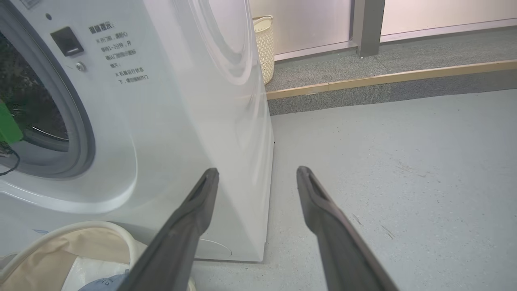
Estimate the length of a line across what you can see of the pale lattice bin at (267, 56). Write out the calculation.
Physical span: about 26.0 cm
Edges: (262, 16), (270, 79)
Apparent span = sqrt((270 - 262)^2 + (79 - 16)^2) = 64 px
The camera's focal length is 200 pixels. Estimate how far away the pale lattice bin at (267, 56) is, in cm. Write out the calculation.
Depth = focal length * physical span / apparent span = 200 * 26.0 / 64 = 81.2 cm
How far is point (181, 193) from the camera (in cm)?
28.1
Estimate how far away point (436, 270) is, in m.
0.371
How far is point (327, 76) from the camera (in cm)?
89.2
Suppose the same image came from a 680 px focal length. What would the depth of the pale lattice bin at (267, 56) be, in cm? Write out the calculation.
Depth = focal length * physical span / apparent span = 680 * 26.0 / 64 = 276.2 cm
